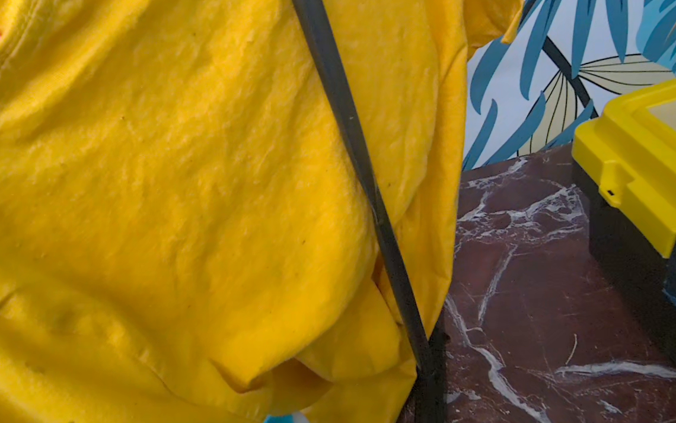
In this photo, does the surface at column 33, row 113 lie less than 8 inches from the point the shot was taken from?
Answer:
Yes.
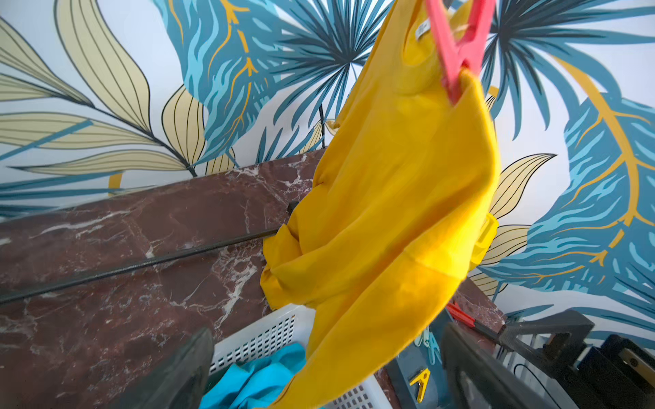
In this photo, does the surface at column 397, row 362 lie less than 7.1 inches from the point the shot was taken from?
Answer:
No.
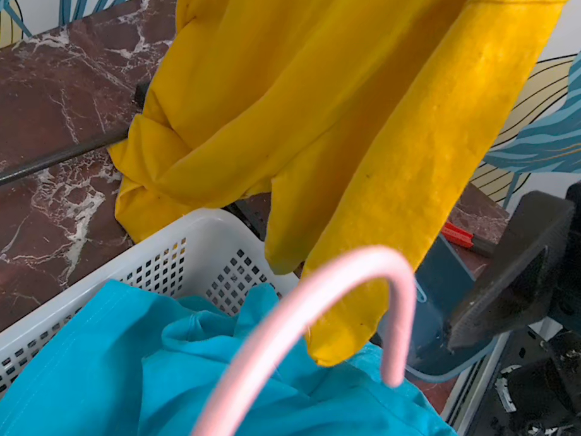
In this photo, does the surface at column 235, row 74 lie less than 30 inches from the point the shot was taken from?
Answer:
Yes.
